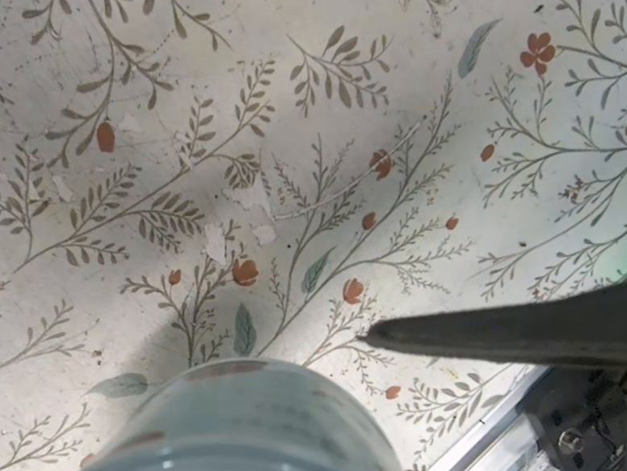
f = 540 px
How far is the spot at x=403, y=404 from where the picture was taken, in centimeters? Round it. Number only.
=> 29
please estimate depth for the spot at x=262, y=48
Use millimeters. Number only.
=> 246
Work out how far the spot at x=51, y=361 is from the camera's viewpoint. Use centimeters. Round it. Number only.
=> 21
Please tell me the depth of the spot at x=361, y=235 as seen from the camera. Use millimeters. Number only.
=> 273
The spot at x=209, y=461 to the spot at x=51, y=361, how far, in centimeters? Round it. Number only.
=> 18
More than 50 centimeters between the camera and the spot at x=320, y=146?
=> nope
